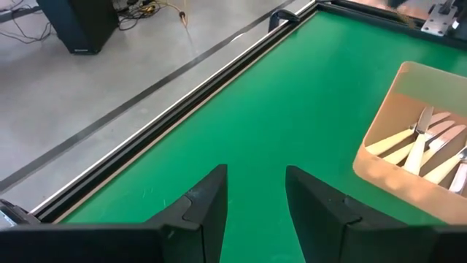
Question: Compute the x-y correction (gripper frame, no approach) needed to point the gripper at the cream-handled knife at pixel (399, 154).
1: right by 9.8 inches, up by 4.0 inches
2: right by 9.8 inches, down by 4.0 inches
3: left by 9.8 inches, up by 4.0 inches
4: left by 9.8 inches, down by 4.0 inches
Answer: 2

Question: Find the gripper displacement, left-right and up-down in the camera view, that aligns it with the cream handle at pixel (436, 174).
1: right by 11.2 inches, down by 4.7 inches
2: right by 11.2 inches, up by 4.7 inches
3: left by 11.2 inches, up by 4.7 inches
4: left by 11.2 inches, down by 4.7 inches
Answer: 1

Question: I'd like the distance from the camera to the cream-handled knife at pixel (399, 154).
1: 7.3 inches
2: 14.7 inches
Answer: 2

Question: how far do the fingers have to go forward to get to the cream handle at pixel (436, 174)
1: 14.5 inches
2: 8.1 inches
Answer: 2

